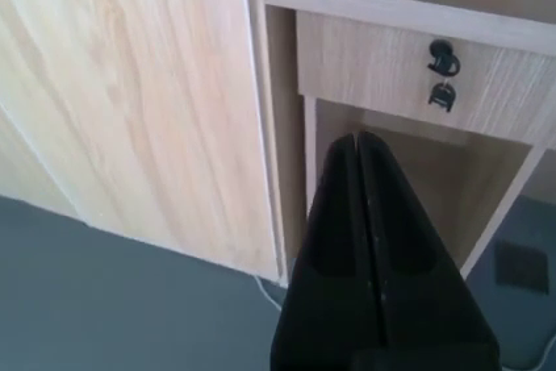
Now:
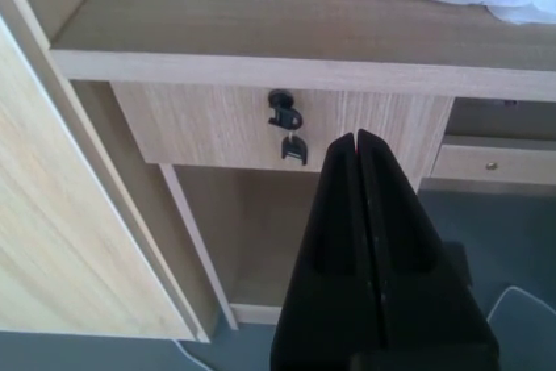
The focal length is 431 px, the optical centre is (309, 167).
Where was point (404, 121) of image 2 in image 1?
[549, 87]
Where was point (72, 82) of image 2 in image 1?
[267, 7]
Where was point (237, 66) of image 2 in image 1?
[416, 10]
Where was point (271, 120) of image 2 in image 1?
[429, 65]
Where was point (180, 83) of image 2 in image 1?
[361, 20]
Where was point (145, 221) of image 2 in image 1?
[278, 150]
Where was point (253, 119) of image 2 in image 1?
[409, 64]
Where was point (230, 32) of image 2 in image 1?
out of view
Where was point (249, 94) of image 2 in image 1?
[413, 40]
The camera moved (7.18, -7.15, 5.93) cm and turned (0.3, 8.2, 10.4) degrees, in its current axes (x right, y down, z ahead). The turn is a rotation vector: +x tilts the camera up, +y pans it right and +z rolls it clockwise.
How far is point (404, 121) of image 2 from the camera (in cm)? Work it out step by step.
In image 1: (549, 87)
Lens distortion: small
With the camera's turn undone = (549, 87) rotated by (-0.3, -8.2, -10.4) degrees = (457, 60)
Parallax in y = 60 − 121 = -61 px
Pixels from centre = 60 − 167 = -107 px
Depth = (focal length × move down − pixels from centre × move ahead) / parallax = (431 × (-7.15) − (-107) × 5.93) / (-61) = (-3081.65 − (-634.51)) / (-61) = -2447.14 / (-61) = 40.1 cm
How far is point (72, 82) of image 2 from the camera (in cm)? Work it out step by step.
In image 1: (267, 7)
Lens distortion: small
With the camera's turn undone = (267, 7) rotated by (-0.3, -8.2, -10.4) degrees = (175, 21)
Parallax in x = 175 − 72 = 103 px
Pixels from centre = 175 − 309 = -134 px
Depth = (focal length × move right − pixels from centre × move ahead) / parallax = (431 × 7.18 − (-134) × 5.93) / 103 = (3094.58 − (-794.62)) / 103 = 3889.2 / 103 = 37.8 cm
